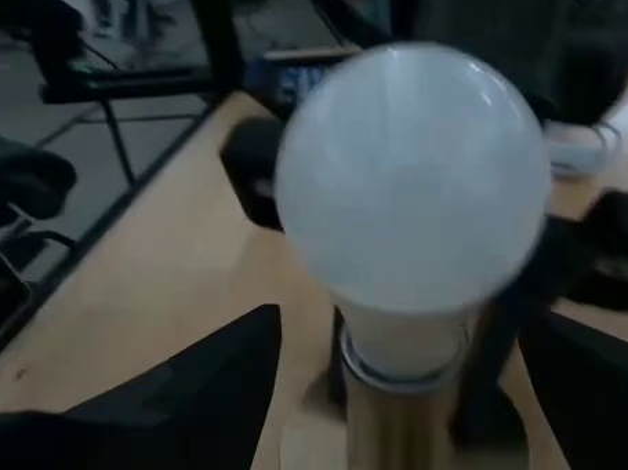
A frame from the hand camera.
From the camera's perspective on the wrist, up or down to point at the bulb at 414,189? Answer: up
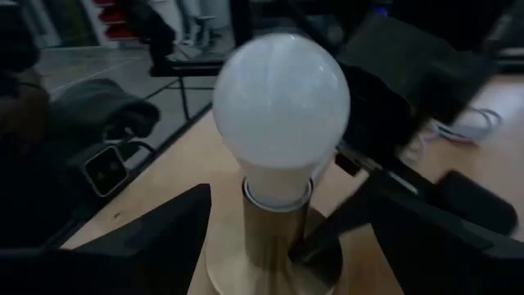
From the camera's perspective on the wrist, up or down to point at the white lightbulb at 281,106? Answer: up
